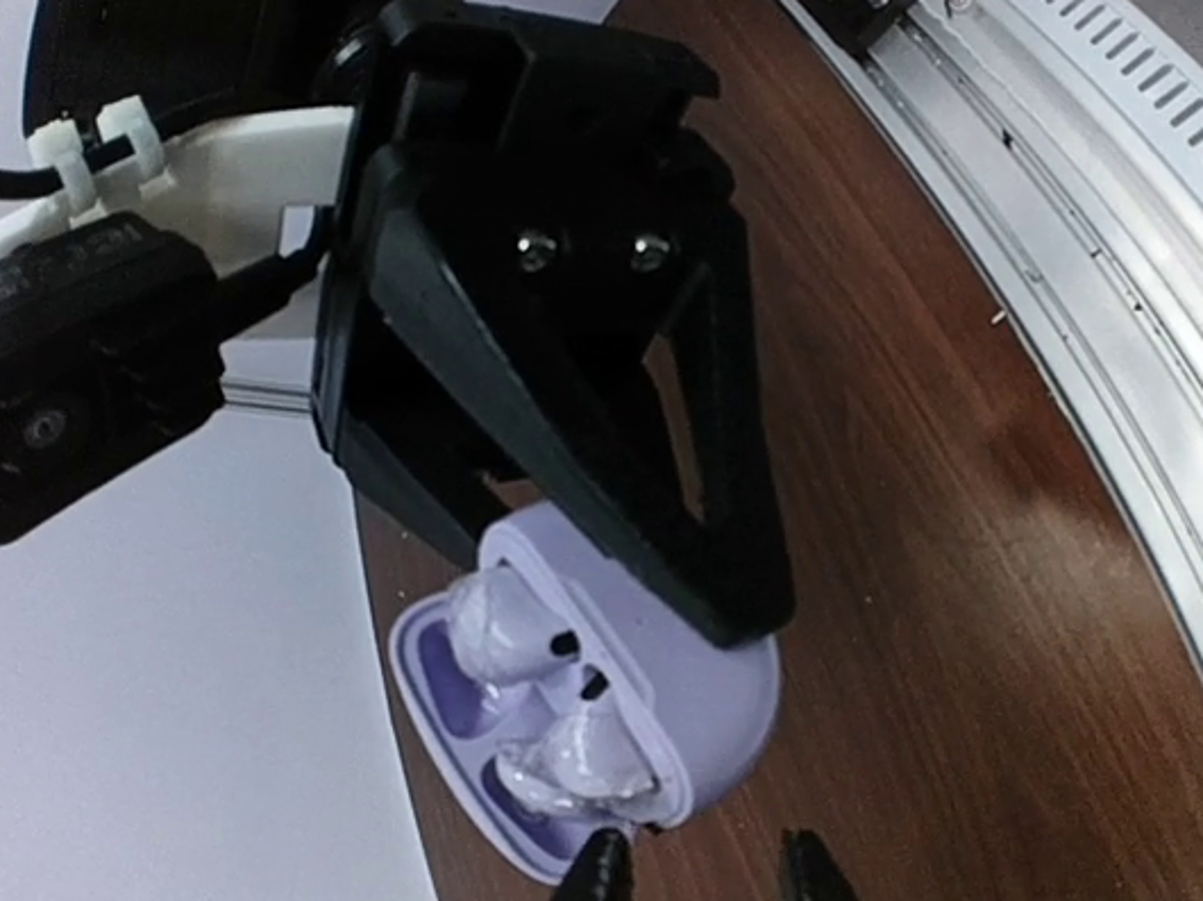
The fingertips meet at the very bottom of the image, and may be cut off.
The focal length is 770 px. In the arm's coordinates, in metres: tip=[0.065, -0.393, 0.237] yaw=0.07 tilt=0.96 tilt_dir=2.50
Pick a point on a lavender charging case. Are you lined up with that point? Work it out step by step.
Lavender charging case: pixel (693, 700)
Going straight down, the gripper lands at: (1146, 673)
Gap right in the picture ≈ 0.001 m
Gap up in the picture ≈ 0.023 m (as if seen from straight overhead; perspective puts the point's pixel below the landing spot)
Picture right, in the arm's axes = (cos(yaw), sin(yaw)) = (cos(0.07), sin(0.07)) = (0.998, 0.070)
Picture up, in the arm's axes = (-sin(yaw), cos(yaw)) = (-0.070, 0.998)
Move = gap right * picture right + gap up * picture up = 0.001 * (0.998, 0.070) + 0.023 * (-0.070, 0.998) = (-0.001, 0.023) m
Goal = tip + move = (0.065, -0.393) + (-0.001, 0.023) = (0.064, -0.370) m
Length of the move = sqrt((-0.001)^2 + 0.023^2) = 0.023 m
Lined up (within 0.02 m)? 0.023 >= 0.02, so no
